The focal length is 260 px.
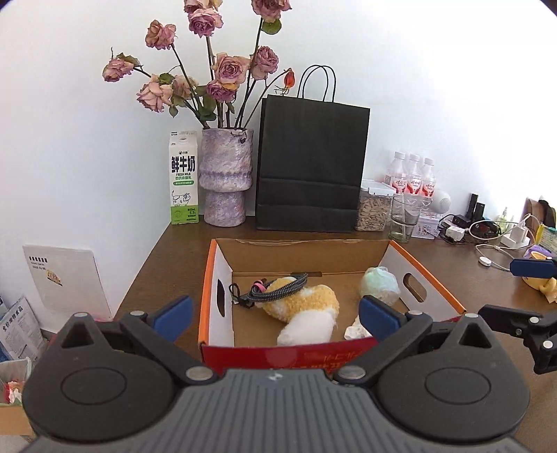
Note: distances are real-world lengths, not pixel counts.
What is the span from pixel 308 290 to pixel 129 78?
719 mm

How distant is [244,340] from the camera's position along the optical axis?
30.9 cm

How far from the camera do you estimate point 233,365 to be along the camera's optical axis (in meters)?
0.223

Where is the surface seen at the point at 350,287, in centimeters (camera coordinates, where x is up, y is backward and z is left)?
(-9.5, -43.5, -12.9)

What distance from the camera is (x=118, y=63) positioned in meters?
0.369

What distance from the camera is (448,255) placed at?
581 millimetres

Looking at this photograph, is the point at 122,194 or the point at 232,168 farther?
the point at 122,194

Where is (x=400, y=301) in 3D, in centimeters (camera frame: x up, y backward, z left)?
(-11.7, -39.9, -21.1)

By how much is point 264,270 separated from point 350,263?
0.530 feet

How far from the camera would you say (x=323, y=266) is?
1.524ft

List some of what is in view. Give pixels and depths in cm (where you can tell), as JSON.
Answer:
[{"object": "open cardboard box", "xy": [223, 279]}, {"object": "milk carton", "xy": [183, 178], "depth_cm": 59.5}, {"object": "clear bag", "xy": [379, 284]}, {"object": "crumpled white tissue", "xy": [357, 330]}, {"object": "seed jar", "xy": [373, 211], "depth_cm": 66.4}, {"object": "coiled braided cable", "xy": [275, 294]}]

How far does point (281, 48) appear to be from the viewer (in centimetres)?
56.6

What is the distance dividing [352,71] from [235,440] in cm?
78.0

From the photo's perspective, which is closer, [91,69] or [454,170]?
[91,69]

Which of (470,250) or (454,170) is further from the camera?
(454,170)

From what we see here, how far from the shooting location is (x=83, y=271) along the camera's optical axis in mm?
766

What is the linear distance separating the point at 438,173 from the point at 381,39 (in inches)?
18.64

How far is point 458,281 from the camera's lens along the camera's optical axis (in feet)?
1.534
